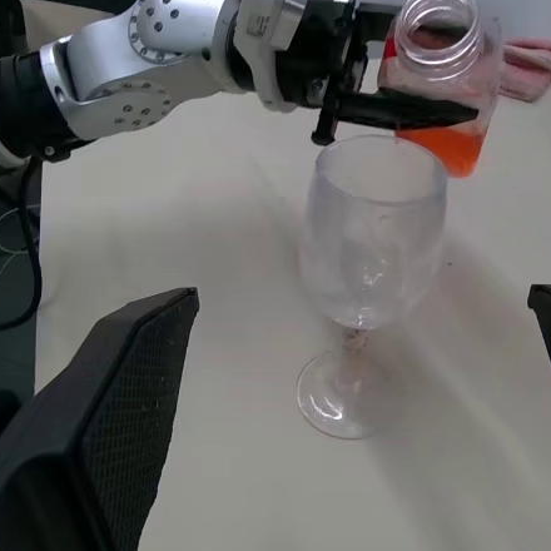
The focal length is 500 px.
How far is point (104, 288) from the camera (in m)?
0.37
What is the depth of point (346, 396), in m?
0.32
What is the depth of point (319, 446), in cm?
29.2
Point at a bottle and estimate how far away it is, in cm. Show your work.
Position in the image: (442, 53)
Edges: (383, 59), (496, 94)
Apparent size = √((496 - 383)² + (94 - 59)²) = 118 px
True size ≈ 6.0 cm
Distance = focal length × true size / apparent size = 500 × 6.0 / 118 = 25.4 cm
